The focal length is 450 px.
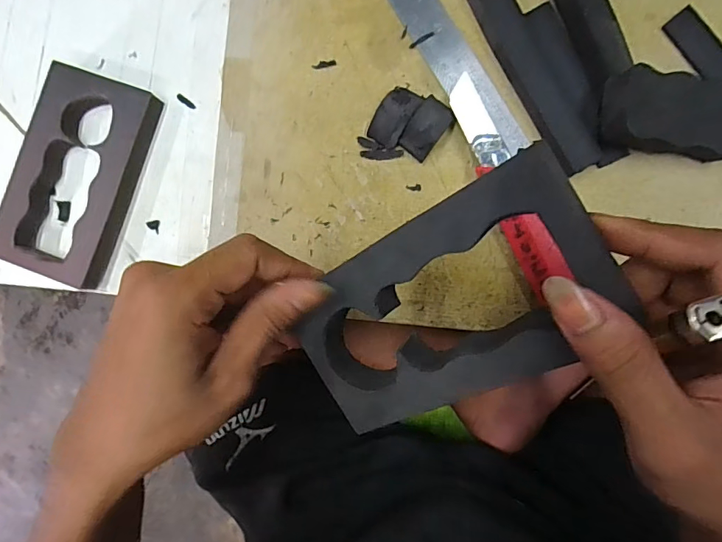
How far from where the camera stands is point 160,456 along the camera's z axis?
0.198 m

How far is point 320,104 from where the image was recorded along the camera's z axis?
317 millimetres

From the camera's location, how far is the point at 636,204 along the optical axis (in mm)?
298

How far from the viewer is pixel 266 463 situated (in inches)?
16.07

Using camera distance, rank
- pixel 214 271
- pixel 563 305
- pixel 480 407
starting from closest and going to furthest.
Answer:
pixel 563 305 → pixel 214 271 → pixel 480 407

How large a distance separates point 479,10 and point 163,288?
270 mm

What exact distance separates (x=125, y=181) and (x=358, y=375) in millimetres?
225

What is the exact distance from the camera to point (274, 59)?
0.321 meters

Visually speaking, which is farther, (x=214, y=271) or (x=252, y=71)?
(x=252, y=71)

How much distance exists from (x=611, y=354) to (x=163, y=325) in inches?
6.51

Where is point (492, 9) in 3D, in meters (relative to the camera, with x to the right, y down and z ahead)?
(0.087, -0.173, 0.300)

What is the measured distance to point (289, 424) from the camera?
16.16 inches

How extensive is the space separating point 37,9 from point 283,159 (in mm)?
220

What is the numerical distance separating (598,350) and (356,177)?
0.201m

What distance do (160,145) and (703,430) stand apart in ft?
1.128

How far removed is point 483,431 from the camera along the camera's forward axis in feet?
1.414

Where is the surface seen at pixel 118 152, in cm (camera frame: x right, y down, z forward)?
(-16.5, -8.1, 31.0)

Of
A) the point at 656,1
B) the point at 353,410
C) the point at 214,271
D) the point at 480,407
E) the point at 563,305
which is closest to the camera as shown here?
the point at 563,305

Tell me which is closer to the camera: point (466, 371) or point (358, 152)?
point (466, 371)

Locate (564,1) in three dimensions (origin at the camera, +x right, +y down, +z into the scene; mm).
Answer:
(132, -175, 295)

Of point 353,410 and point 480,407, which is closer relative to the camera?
point 353,410

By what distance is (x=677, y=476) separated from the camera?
0.148 meters

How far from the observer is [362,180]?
0.313m
